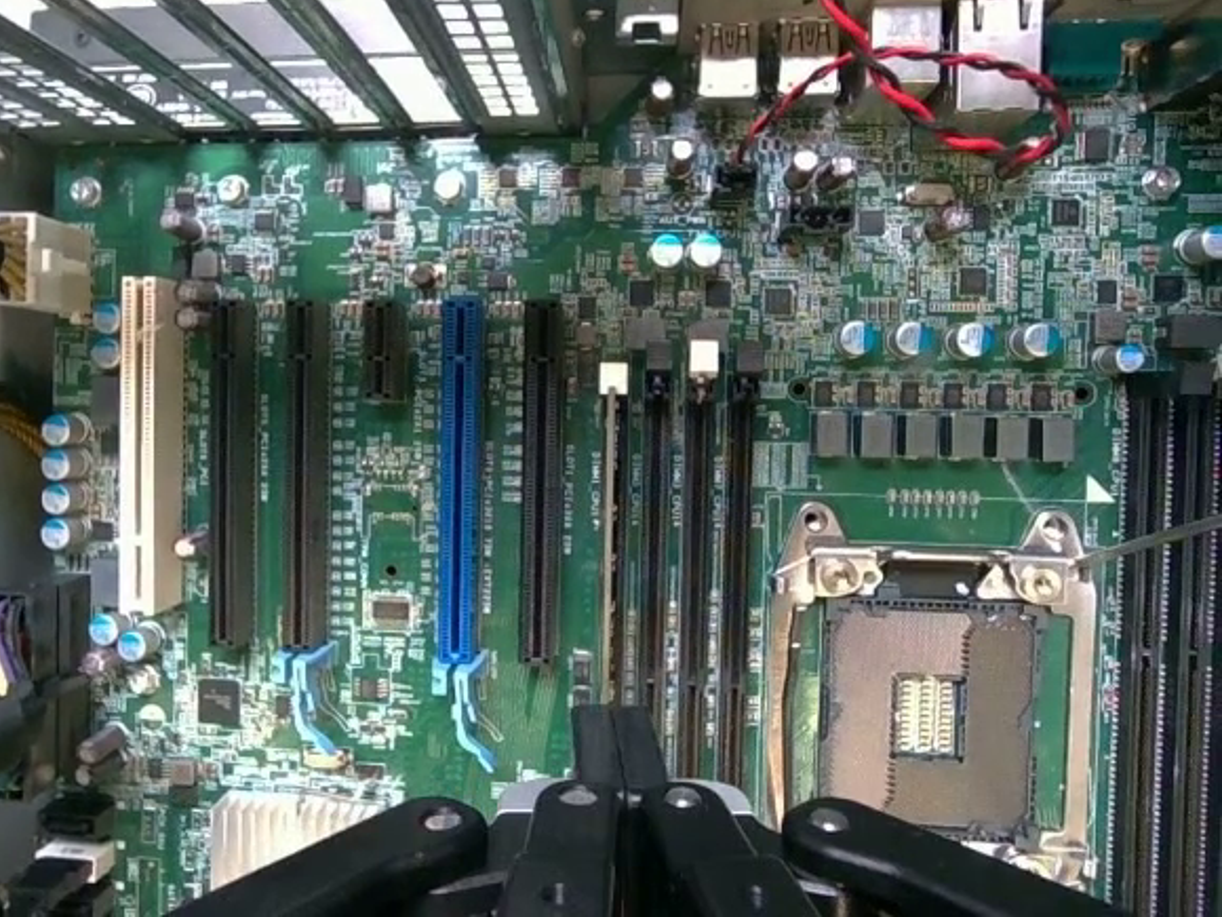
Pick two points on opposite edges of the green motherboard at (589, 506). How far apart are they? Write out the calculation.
True size ≈ 23.8 cm
Edge pixels: (181, 515), (1121, 496)
Size in the image = √((1121 - 181)² + (515 - 496)²) = 940 px
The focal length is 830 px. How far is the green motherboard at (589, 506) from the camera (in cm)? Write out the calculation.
Depth = focal length · true size / size in the image = 830 · 23.8 / 940 = 21.0 cm
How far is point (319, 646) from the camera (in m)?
0.216
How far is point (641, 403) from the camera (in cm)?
20.8
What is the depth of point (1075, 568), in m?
0.194
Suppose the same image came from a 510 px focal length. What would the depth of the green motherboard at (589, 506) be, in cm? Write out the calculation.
Depth = focal length · true size / size in the image = 510 · 23.8 / 940 = 12.9 cm
